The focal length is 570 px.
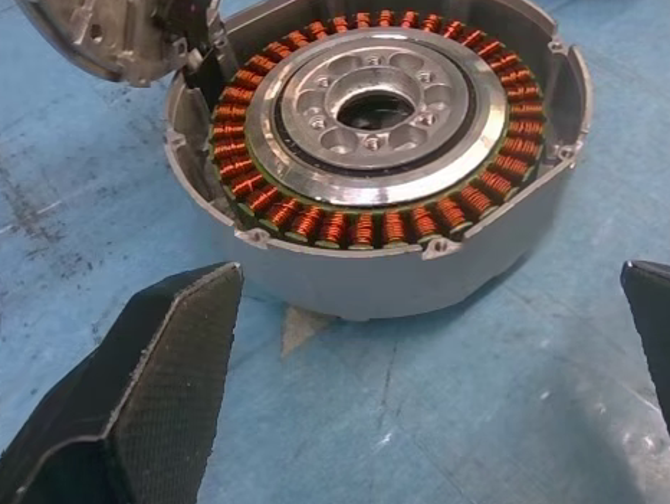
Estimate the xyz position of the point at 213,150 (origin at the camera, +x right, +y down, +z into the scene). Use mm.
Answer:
(-28, -24, 136)

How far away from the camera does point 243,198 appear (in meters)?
0.13

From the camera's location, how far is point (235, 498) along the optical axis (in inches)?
4.47

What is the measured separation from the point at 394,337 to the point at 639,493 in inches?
2.24

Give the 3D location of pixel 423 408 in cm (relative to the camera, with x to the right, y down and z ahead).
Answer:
(1.9, 3.3, 12.0)

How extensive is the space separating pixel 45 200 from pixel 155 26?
0.217ft

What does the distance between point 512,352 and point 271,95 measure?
8.4 centimetres

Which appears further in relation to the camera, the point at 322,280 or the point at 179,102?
the point at 179,102

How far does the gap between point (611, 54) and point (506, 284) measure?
9.5 centimetres

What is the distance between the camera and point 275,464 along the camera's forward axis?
0.12 meters

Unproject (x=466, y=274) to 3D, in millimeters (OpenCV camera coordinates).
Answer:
(27, 5, 116)

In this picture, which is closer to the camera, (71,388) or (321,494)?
(71,388)

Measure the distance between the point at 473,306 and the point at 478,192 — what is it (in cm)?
2.8

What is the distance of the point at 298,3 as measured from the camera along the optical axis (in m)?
0.16

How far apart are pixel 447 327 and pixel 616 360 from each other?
37 millimetres

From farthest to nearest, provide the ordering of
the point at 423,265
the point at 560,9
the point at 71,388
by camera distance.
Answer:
the point at 560,9 → the point at 423,265 → the point at 71,388

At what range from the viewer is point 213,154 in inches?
5.31

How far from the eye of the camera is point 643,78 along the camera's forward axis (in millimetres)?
167

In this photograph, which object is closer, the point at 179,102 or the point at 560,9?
the point at 179,102

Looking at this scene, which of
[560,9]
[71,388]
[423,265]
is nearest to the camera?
[71,388]

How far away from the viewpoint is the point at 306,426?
0.395 feet

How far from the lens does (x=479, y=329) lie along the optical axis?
0.420 ft

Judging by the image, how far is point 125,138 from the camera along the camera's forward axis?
0.18 m
